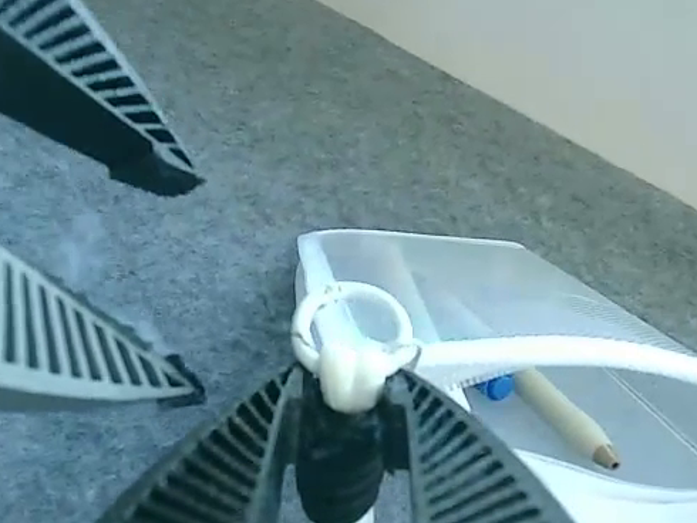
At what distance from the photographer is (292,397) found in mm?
119

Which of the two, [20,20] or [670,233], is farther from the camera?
[670,233]

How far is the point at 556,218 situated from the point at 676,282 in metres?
0.082

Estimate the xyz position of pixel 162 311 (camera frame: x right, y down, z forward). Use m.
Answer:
(-0.084, 0.023, 0.296)

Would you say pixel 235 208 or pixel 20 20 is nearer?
pixel 20 20

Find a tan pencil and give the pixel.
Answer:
[559,418]

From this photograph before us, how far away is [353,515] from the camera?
130mm

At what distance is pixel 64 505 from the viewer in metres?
0.228

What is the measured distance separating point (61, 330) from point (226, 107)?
33.9 cm

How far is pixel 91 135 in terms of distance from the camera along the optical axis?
0.139 m

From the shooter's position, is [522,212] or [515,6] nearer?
[522,212]

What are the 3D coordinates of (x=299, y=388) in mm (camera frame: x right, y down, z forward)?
(-9, 24, 122)

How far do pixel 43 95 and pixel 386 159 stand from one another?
0.302 m

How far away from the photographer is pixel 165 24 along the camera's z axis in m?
0.482

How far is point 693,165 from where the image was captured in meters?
0.437

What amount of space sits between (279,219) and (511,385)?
0.508ft

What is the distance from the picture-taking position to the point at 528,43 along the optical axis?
0.463 m

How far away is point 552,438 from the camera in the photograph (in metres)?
0.264

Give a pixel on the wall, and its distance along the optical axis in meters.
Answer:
(595,31), 0.431 meters
